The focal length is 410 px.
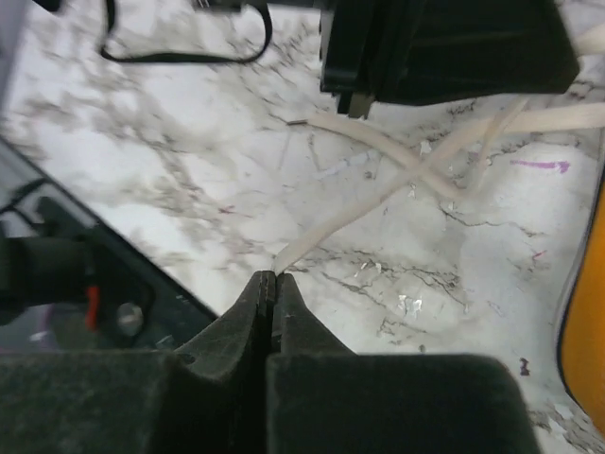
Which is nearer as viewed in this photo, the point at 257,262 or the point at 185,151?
the point at 257,262

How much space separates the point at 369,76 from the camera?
0.132 metres

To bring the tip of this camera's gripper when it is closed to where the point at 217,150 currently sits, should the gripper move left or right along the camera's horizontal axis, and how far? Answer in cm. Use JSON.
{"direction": "left", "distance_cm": 5.7}

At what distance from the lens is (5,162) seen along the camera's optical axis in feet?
1.571

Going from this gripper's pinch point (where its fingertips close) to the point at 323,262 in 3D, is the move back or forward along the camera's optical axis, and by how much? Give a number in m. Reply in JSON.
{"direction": "forward", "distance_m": 0.128}

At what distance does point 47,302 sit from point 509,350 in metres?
0.364

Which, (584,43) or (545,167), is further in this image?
(545,167)

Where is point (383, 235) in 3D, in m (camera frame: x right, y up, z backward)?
(0.050, -0.005, -0.257)

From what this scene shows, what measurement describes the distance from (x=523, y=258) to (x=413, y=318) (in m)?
0.069

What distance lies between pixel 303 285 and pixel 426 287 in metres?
0.083

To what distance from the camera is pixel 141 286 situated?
35.6cm

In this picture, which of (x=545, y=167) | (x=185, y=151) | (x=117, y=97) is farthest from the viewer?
(x=117, y=97)

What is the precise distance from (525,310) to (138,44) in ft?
1.216

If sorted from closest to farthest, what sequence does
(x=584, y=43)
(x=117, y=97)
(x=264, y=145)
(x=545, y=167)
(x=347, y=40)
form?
(x=347, y=40), (x=584, y=43), (x=545, y=167), (x=264, y=145), (x=117, y=97)

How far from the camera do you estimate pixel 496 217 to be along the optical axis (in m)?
0.226

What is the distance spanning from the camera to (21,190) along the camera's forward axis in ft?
1.495

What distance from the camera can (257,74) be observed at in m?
0.303

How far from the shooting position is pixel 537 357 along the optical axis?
0.216 m

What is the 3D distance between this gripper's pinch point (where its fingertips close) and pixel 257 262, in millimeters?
155

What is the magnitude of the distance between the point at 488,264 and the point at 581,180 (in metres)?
0.061

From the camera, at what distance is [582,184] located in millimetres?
207

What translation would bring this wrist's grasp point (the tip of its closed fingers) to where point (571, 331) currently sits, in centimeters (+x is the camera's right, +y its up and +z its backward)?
(12.4, -2.5, -2.7)

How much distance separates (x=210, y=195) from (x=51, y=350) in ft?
0.875

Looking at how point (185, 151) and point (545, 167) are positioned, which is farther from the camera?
point (185, 151)

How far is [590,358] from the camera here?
0.529ft

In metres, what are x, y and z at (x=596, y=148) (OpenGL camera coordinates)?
(0.145, 0.038, -0.205)

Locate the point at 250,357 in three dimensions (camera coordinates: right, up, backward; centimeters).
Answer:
(-1.0, -2.4, -7.6)
